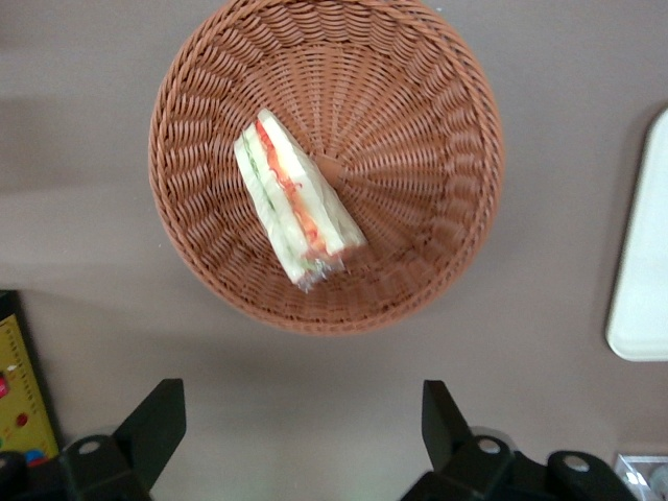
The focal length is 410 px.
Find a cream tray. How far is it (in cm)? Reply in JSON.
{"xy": [639, 271], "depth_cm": 40.7}
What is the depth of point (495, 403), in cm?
47.2
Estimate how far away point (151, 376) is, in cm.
47.9
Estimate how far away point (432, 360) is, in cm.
45.5
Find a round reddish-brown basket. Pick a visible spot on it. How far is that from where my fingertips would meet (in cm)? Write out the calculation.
Where the fingertips would meet: pixel (306, 385), depth ~ 16.3 cm
Round reddish-brown basket: pixel (423, 125), depth ~ 35.4 cm
Forward = object depth - fingertip depth = 35.4 - 16.3 = 19.1 cm
Right of the fingertips ~ 8.8 cm
Down from the fingertips ~ -16.6 cm
Straight-line distance = sqrt(forward**2 + right**2 + down**2) = sqrt(19.1**2 + 8.8**2 + (-16.6)**2) = 26.8 cm
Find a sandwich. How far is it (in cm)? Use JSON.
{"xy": [293, 201], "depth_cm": 29.7}
